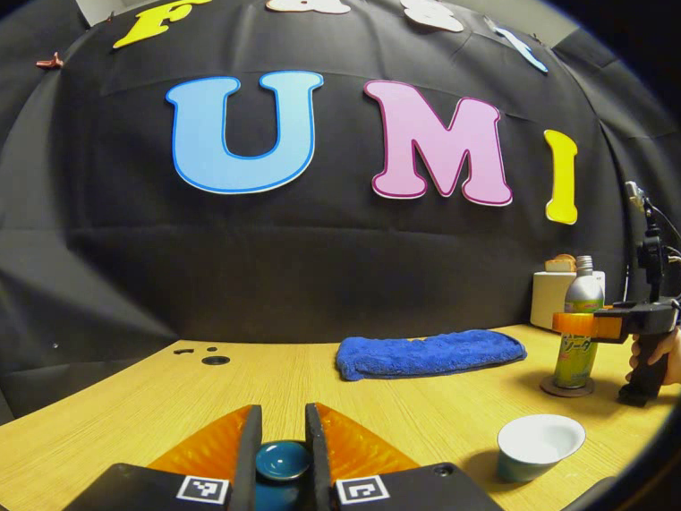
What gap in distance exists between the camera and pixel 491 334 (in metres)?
0.543

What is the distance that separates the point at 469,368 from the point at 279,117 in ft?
2.113

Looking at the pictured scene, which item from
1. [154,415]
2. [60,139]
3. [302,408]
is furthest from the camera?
[60,139]

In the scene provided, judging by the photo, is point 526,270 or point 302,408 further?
point 526,270

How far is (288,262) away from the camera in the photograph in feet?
1.872

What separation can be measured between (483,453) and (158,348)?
2.237 feet

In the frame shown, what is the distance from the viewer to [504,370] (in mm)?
401

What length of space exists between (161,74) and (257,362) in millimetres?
785

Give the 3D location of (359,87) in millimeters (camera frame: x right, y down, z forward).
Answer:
(65, -435, 554)

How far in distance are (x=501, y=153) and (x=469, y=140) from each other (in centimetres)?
10.7

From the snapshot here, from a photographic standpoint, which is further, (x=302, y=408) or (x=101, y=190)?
(x=101, y=190)

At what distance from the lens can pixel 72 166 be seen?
0.432 meters

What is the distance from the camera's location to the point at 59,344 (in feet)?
1.217

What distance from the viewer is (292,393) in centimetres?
35.5

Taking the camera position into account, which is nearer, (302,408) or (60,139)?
(302,408)

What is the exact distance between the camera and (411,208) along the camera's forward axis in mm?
596

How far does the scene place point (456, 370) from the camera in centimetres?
42.3

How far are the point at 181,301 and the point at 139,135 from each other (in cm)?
44.5

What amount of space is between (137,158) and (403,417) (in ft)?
2.357

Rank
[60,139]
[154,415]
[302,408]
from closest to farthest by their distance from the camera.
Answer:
[154,415] < [302,408] < [60,139]

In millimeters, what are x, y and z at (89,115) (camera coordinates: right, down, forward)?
(-592, -433, 427)

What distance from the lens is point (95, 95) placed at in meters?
0.423

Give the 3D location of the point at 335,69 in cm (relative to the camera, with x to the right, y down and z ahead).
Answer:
(1.7, -49.5, 54.2)
